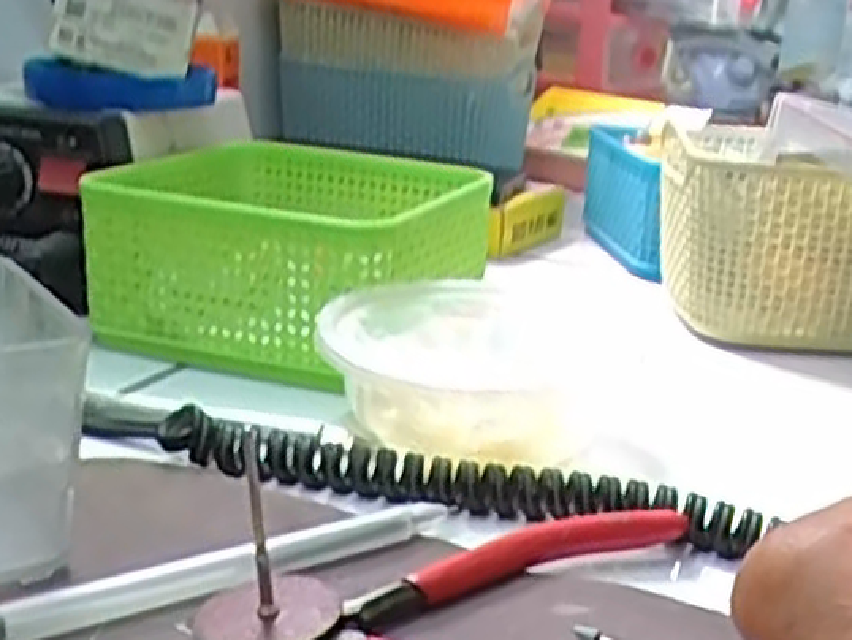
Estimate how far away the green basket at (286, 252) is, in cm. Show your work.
Edge pixels: (82, 218), (484, 270)
Real size ~ 16.9 cm
Size in pixels = sqrt((484 - 82)**2 + (270 - 218)**2) = 405 px
Focal length ~ 1130 px
Depth = focal length * real size / size in pixels = 1130 * 16.9 / 405 = 47.2 cm
